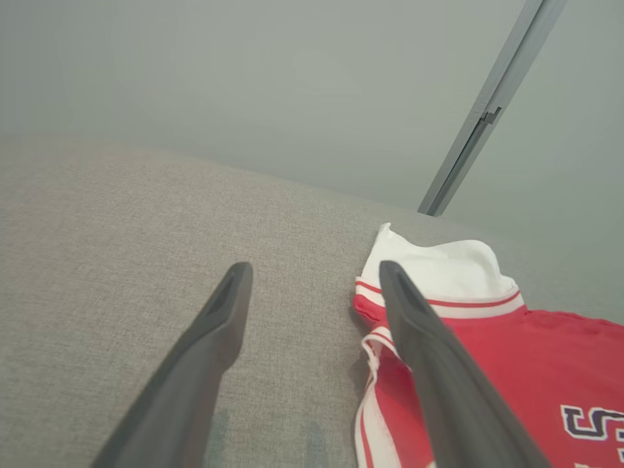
- Camera-to-point (509, 112) range?
a. 1070 mm b. 645 mm
- b.
- Checking: how far is point (202, 223) from my camera right now?
a. 189 mm b. 130 mm c. 273 mm
- c.
- Next, the distance between point (419, 352) and point (58, 350).
a. 84 mm b. 176 mm
- b.
- Next, the distance between point (509, 112) and point (202, 223).
a. 1240 mm b. 670 mm
- b.
- How far is point (58, 350) from where the picture was taken?
a. 160 mm b. 728 mm c. 341 mm
- a.
